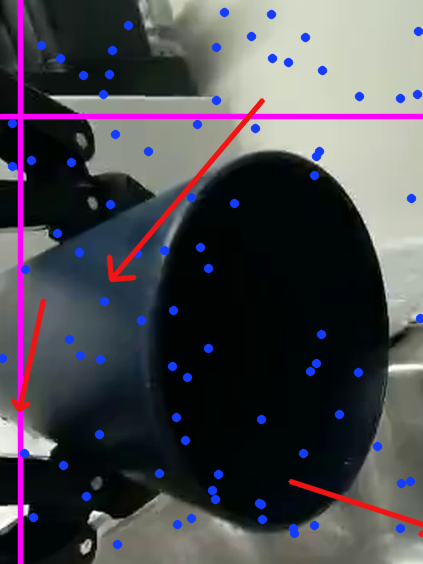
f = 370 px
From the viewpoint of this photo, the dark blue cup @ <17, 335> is 10.4 cm away.
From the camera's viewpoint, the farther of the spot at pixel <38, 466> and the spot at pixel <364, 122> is the spot at pixel <364, 122>.
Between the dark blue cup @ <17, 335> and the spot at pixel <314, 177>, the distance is 8.7 cm.
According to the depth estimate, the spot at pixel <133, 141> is 46.9 cm from the camera.
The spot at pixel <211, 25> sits 63.6 cm from the camera.
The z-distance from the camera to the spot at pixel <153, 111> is 48.6 cm.
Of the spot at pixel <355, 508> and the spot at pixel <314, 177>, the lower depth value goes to the spot at pixel <314, 177>.
